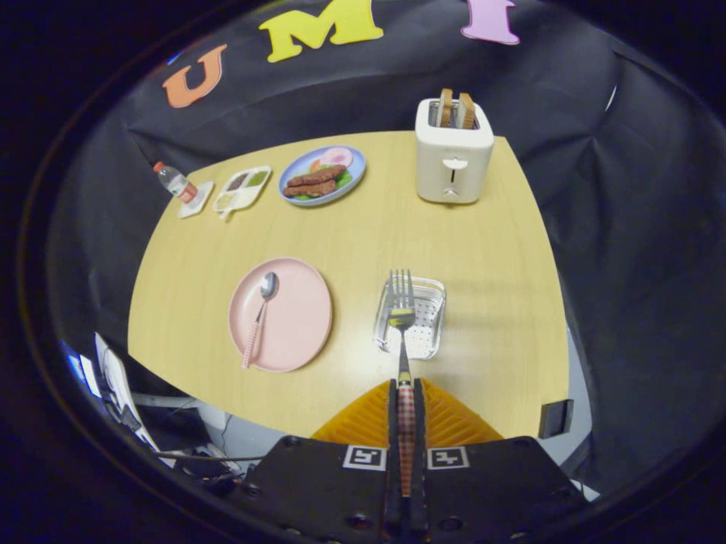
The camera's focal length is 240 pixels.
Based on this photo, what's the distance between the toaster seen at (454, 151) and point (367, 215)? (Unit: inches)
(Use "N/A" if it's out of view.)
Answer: about 8.4 inches
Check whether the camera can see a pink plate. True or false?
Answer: true
